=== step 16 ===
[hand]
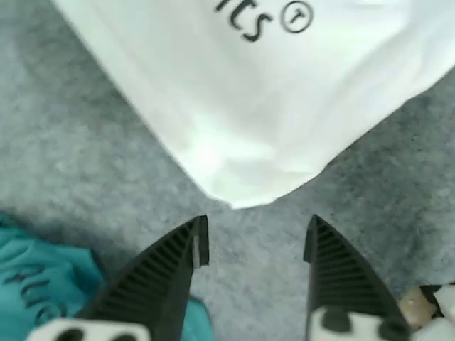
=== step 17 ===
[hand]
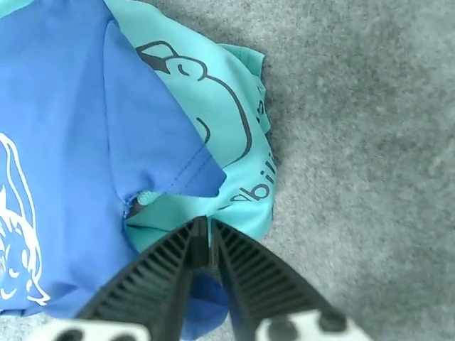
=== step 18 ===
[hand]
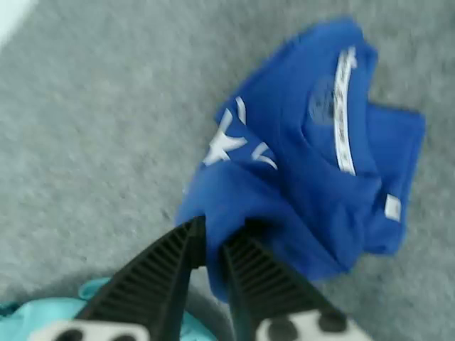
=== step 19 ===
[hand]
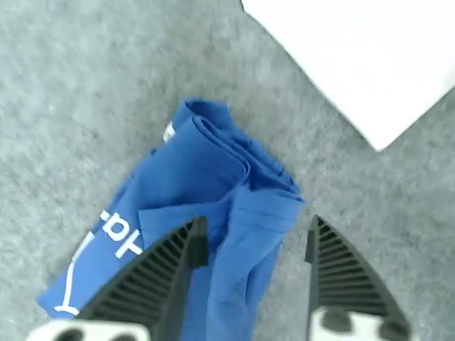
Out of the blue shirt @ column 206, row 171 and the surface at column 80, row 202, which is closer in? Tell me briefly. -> The nearer one is the blue shirt @ column 206, row 171.
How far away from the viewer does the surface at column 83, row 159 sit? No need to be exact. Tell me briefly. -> Approximately 234 mm.
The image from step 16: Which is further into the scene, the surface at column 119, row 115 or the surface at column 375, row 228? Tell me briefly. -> That would be the surface at column 375, row 228.
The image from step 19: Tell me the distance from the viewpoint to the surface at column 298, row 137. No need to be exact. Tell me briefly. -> Depth: 227 mm.
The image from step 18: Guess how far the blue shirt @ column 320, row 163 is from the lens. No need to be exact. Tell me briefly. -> It's roughly 219 mm from the lens.
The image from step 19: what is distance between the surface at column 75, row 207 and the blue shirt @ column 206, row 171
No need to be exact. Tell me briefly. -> Roughly 108 mm.
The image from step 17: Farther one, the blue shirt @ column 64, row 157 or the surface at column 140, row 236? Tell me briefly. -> The surface at column 140, row 236 is further away.
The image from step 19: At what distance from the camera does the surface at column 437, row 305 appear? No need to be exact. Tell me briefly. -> Close to 212 mm.
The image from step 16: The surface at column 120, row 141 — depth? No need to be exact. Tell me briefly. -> About 158 mm.
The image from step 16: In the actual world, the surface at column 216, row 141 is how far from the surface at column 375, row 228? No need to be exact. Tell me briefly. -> Somewhere around 101 mm.
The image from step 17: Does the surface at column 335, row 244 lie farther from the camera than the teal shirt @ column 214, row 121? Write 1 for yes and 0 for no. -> 1
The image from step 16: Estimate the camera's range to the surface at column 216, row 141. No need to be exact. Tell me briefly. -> The surface at column 216, row 141 sits about 150 mm away.
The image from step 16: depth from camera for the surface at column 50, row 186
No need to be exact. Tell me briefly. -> Estimated at 167 mm.
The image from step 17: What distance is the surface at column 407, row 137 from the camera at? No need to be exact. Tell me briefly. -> I'd estimate 234 mm.
